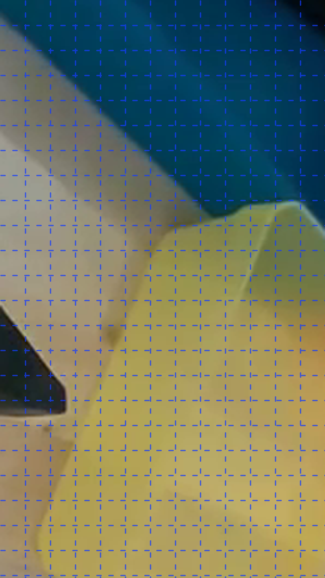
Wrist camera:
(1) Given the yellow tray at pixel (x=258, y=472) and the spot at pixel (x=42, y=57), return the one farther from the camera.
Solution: The yellow tray at pixel (x=258, y=472)
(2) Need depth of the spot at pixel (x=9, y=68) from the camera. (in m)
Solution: 0.282 meters
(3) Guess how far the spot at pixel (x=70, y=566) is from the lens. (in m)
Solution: 0.265 meters
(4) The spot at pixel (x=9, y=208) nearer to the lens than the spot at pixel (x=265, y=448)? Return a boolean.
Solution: True
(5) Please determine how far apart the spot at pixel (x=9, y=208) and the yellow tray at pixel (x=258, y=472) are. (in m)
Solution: 0.207 meters
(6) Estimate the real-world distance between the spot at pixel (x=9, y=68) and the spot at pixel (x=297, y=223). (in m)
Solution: 0.125 meters
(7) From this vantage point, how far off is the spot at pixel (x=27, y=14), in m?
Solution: 0.269 meters
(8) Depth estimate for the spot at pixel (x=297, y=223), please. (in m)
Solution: 0.304 meters
